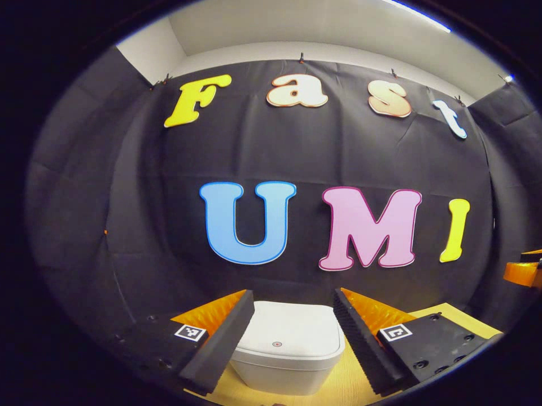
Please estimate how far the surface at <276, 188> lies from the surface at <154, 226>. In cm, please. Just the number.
54.3
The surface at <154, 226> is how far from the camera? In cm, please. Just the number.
64.4
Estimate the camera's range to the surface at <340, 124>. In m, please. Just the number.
0.539
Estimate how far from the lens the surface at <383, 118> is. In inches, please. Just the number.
19.7
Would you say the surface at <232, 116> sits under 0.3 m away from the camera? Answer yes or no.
no
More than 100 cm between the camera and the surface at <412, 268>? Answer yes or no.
no
